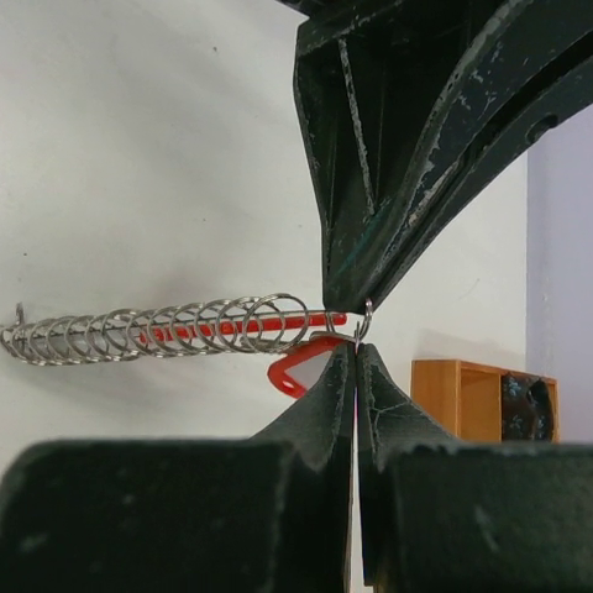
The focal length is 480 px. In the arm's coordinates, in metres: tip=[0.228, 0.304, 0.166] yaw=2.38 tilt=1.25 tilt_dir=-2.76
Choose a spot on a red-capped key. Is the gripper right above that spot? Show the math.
Red-capped key: at (294, 370)
Spot straight below the gripper: (292, 355)
Gap right in the picture ≈ 0.003 m
Gap up in the picture ≈ -0.005 m
Picture right, in the arm's axes = (cos(yaw), sin(yaw)) = (cos(2.38), sin(2.38)) = (-0.724, 0.690)
Picture up, in the arm's axes = (-sin(yaw), cos(yaw)) = (-0.690, -0.724)
Move = gap right × picture right + gap up × picture up = 0.003 × (-0.724, 0.690) + (-0.005) × (-0.690, -0.724) = (0.001, 0.006) m
Goal = tip + move = (0.228, 0.304) + (0.001, 0.006) = (0.229, 0.310) m
Distance to move = √(0.001² + 0.006²) = 0.006 m
Lined up (within 0.02 m)? 0.006 < 0.02, so yes
